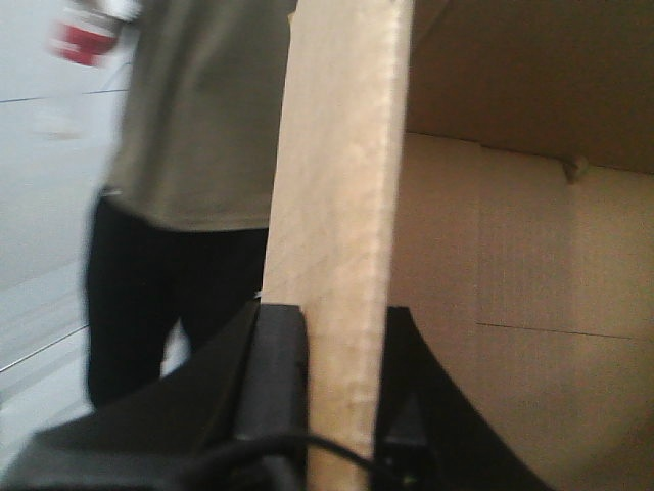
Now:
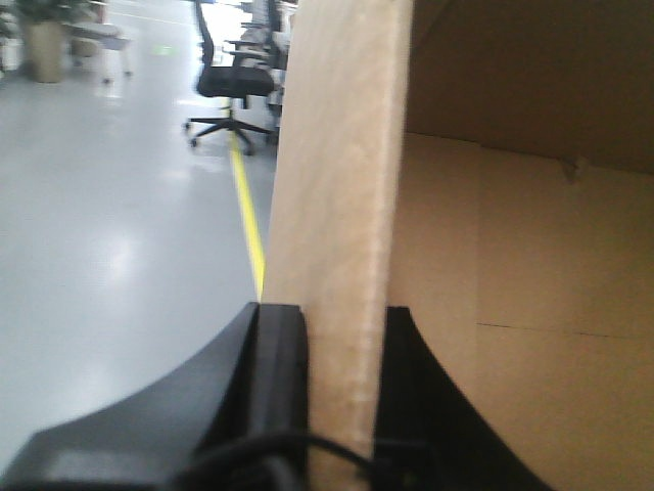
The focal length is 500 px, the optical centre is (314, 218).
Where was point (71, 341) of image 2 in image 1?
[70, 341]
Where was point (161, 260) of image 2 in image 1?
hidden
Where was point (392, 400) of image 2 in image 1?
on the gripper
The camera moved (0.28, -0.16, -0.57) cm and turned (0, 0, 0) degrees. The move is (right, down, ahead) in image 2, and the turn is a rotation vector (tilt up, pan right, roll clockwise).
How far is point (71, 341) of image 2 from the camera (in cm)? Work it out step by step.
Match in image 1: (70, 341)
Lens distortion: small
With the camera's turn undone = (70, 341) rotated by (0, 0, 0) degrees = (70, 341)
Disparity in x = 70 − 71 = -1 px, too small to triangulate
Estimated depth ≈ 177.1 cm
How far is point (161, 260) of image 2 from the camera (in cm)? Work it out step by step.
Match in image 1: hidden, so can't triangulate
Estimated depth ≈ 234.6 cm
